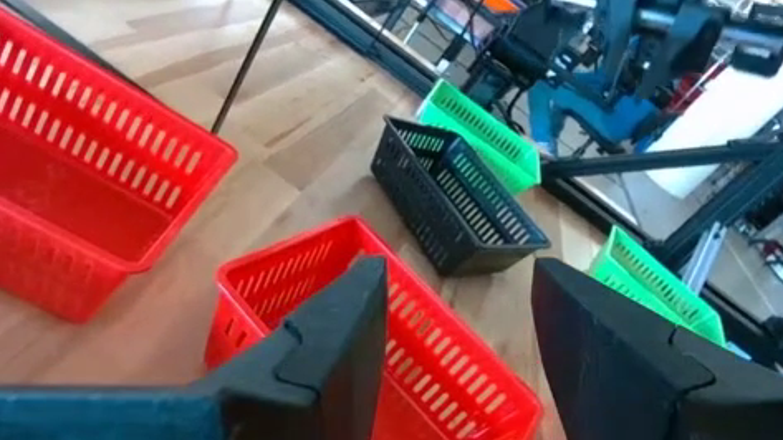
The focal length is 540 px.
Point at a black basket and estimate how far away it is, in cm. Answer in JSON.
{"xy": [485, 248], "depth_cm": 42.3}
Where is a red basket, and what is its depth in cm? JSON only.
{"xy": [55, 176], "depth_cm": 28.3}
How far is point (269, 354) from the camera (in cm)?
6.6
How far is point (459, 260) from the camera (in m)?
0.43
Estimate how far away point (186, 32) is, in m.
0.49
